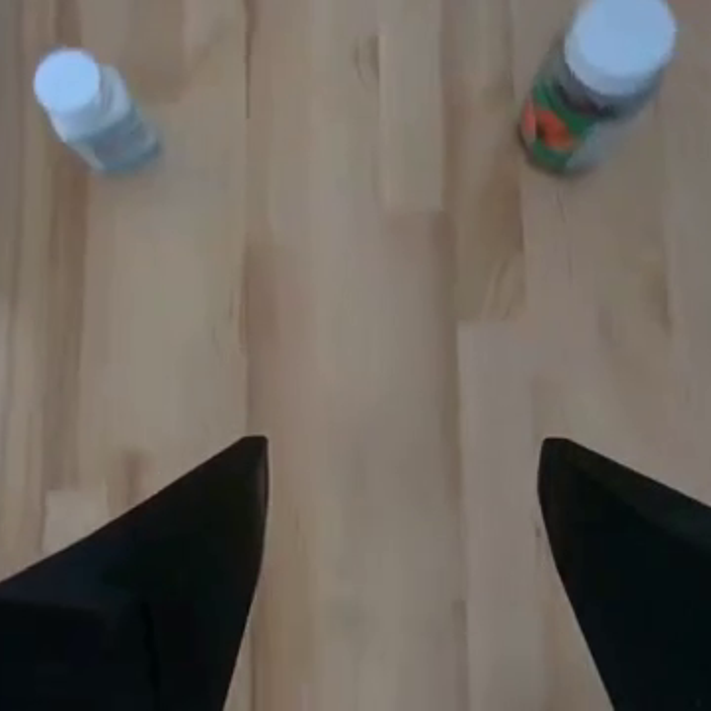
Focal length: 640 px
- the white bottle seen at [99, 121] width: 0.049 metres
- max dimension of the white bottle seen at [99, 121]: 0.083 metres
